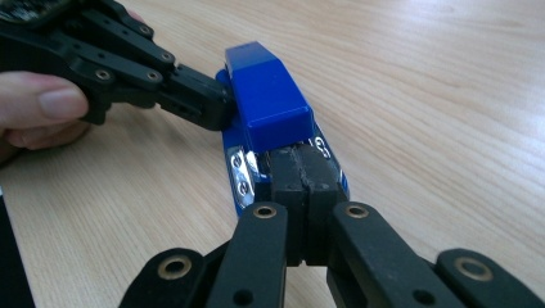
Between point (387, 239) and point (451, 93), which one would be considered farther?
point (451, 93)

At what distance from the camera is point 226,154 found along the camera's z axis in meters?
0.154

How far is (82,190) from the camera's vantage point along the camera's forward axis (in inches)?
6.69

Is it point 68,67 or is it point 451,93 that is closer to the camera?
point 68,67

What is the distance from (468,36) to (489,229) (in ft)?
0.538

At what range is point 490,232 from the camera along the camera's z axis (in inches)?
4.89

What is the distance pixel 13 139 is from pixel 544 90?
313 mm

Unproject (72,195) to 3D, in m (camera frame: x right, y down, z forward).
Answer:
(-0.121, 0.025, 0.168)

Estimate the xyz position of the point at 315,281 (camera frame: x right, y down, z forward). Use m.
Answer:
(0.019, 0.056, 0.121)

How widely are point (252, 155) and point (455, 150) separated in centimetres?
11.2

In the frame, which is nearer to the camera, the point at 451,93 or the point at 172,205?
the point at 172,205

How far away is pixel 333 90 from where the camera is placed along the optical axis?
0.196 metres

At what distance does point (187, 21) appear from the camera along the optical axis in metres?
0.293

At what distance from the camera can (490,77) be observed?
0.185m

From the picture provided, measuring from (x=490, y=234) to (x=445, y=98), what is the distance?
0.300ft

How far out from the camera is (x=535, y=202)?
0.130m

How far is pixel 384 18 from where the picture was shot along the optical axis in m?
0.247

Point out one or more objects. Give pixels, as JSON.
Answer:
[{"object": "stapler", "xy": [268, 96]}]
